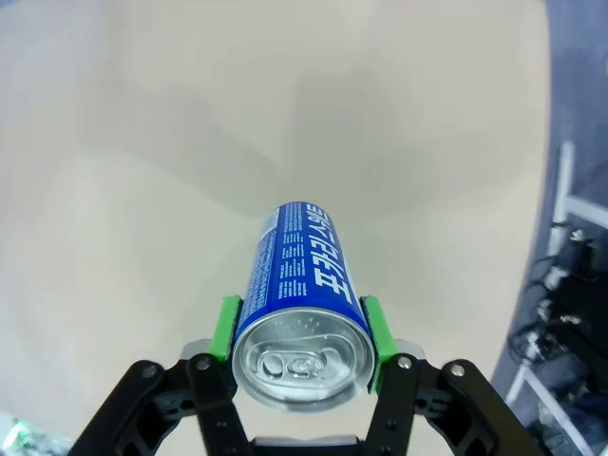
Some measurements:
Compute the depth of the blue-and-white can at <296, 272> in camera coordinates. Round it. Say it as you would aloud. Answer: Thirteen centimetres
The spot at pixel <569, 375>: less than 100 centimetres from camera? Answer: Nope
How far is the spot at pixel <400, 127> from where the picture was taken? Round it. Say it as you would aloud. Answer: Twenty-eight centimetres
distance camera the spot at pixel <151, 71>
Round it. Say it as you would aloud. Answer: Twenty-five centimetres
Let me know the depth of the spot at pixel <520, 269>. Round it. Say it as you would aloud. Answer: Thirty-two centimetres
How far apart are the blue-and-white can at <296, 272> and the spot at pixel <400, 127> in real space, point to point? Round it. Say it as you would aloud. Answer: Twenty centimetres
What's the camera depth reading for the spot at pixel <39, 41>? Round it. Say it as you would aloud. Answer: Twenty-three centimetres
